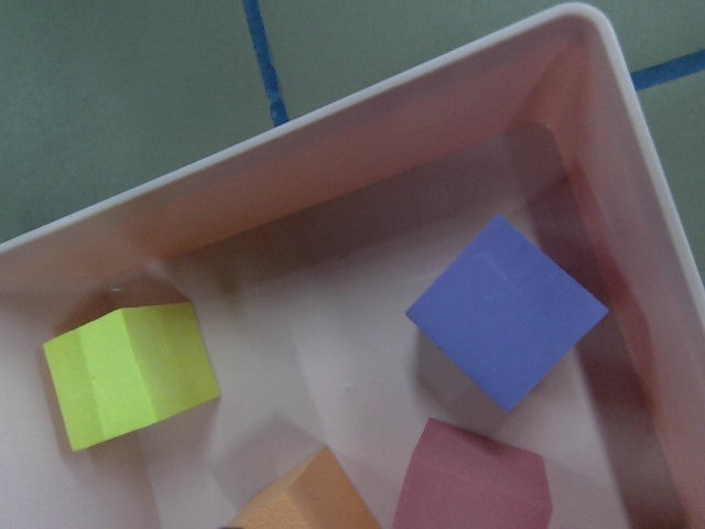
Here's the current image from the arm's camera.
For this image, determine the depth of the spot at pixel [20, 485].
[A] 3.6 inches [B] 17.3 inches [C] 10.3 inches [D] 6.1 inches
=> C
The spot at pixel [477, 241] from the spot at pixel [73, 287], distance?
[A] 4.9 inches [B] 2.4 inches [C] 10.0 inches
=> C
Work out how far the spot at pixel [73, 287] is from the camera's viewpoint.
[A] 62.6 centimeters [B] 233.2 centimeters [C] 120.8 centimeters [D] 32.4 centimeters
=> D
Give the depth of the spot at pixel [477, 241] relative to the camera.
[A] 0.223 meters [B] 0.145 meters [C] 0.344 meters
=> A
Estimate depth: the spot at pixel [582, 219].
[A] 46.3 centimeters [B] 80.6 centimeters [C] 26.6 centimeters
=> C
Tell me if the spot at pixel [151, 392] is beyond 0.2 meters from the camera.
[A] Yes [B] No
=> A
